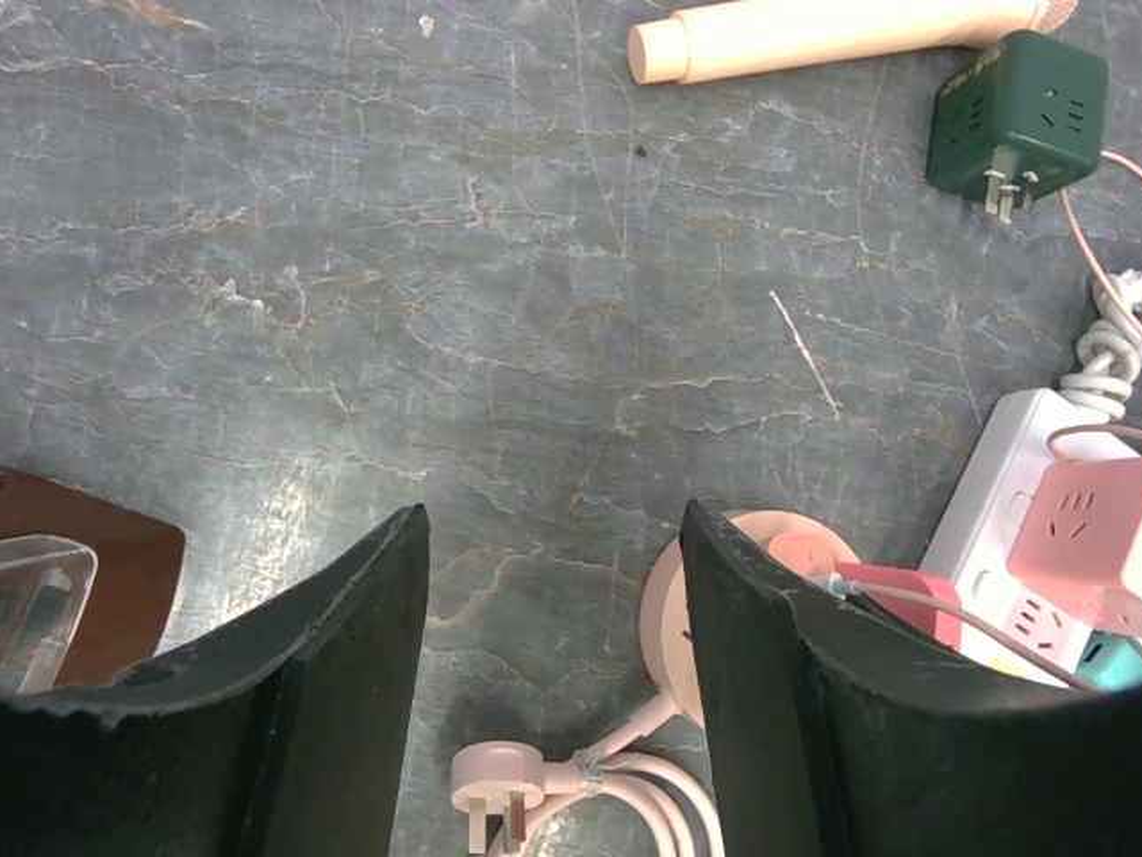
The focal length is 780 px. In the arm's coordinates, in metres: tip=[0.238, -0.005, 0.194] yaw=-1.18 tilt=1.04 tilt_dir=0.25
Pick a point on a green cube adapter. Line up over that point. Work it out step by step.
Green cube adapter: pixel (1019, 108)
Spot straight below the gripper: (464, 535)
Offset right in the picture: about 0.240 m
Offset up in the picture: about 0.190 m
Picture right, in the arm's axes = (cos(yaw), sin(yaw)) = (cos(-1.18), sin(-1.18)) = (0.381, -0.925)
Picture up, in the arm's axes = (-sin(yaw), cos(yaw)) = (0.925, 0.381)
Move = offset right * picture right + offset up * picture up = 0.240 * (0.381, -0.925) + 0.190 * (0.925, 0.381) = (0.267, -0.150) m
Goal = tip + move = (0.238, -0.005) + (0.267, -0.150) = (0.505, -0.155) m
Length of the move = sqrt(0.267^2 + (-0.150)^2) = 0.306 m
Lined up already (within 0.02 m)? 0.306 >= 0.02, so no
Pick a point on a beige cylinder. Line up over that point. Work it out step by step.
Beige cylinder: pixel (746, 36)
Spot straight below the gripper: (464, 535)
Offset right in the picture: about 0.121 m
Offset up in the picture: about 0.224 m
Picture right, in the arm's axes = (cos(yaw), sin(yaw)) = (cos(-1.18), sin(-1.18)) = (0.381, -0.925)
Picture up, in the arm's axes = (-sin(yaw), cos(yaw)) = (0.925, 0.381)
Move = offset right * picture right + offset up * picture up = 0.121 * (0.381, -0.925) + 0.224 * (0.925, 0.381) = (0.253, -0.027) m
Goal = tip + move = (0.238, -0.005) + (0.253, -0.027) = (0.491, -0.032) m
Length of the move = sqrt(0.253^2 + (-0.027)^2) = 0.254 m
Lined up already (within 0.02 m)? 0.254 >= 0.02, so no
